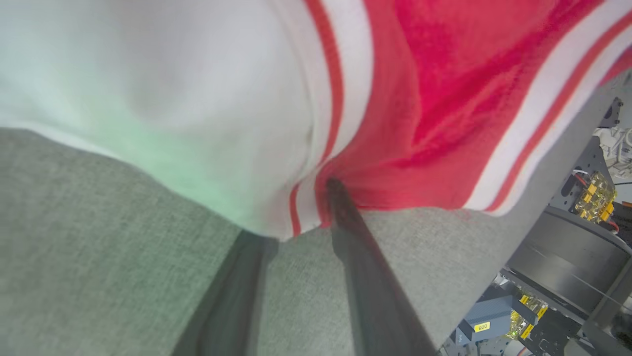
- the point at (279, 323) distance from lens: 0.10 m.
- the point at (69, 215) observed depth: 0.07 m.
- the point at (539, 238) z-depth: 0.26 m.
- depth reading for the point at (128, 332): 0.09 m.
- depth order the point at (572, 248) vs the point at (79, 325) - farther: The point at (572, 248).
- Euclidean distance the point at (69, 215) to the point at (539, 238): 0.38 m.
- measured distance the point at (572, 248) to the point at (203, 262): 0.35 m.
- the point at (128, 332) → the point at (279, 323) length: 0.06 m.
